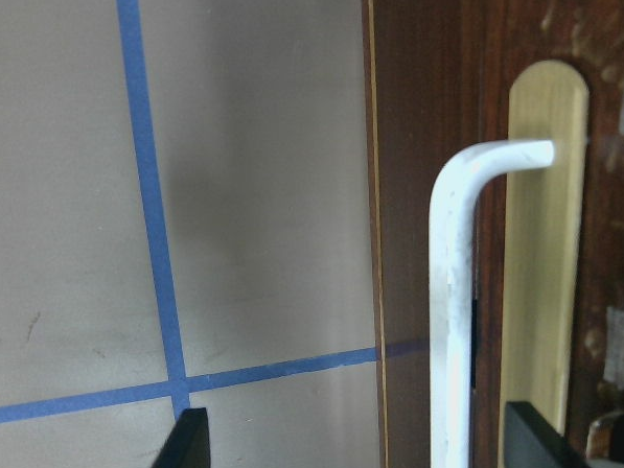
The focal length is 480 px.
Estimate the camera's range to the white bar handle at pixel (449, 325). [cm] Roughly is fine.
~14 cm.
